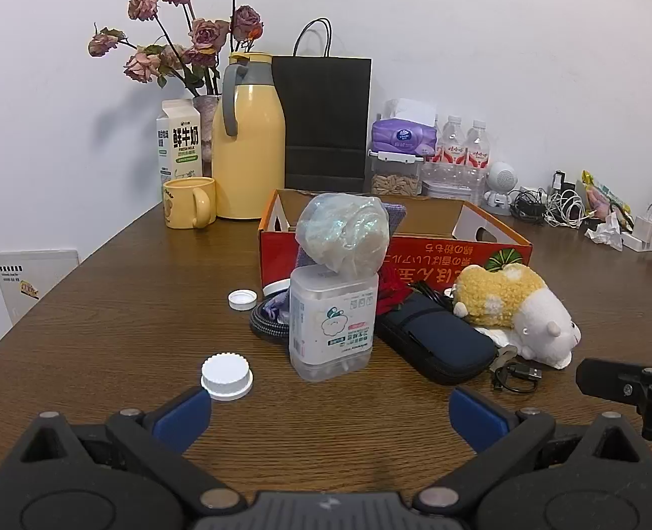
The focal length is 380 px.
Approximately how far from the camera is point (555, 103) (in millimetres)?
816

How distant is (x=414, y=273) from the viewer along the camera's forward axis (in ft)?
1.367

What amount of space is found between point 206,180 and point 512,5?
34.69 inches

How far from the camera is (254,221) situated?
66.1cm

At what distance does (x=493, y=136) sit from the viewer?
0.861 metres

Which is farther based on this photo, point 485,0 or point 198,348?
point 485,0

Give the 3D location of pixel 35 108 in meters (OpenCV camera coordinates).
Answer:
(-0.838, -0.479, 0.770)

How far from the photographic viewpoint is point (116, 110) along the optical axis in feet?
2.641

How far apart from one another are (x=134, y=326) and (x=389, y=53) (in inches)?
31.34

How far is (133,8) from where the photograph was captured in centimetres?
54.0

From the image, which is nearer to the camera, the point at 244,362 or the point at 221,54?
the point at 244,362

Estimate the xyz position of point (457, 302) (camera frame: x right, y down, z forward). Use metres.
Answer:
(0.125, 0.034, 0.340)

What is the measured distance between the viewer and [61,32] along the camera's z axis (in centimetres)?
69.4

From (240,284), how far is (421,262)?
0.211 metres

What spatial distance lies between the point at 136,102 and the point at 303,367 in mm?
862

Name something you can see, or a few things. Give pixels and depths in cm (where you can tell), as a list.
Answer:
- clear plastic jar (332, 326)
- white cap (227, 376): 25.9 cm
- crumpled bag (344, 235): 23.9 cm

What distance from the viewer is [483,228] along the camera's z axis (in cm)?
54.1

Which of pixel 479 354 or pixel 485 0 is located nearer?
pixel 479 354
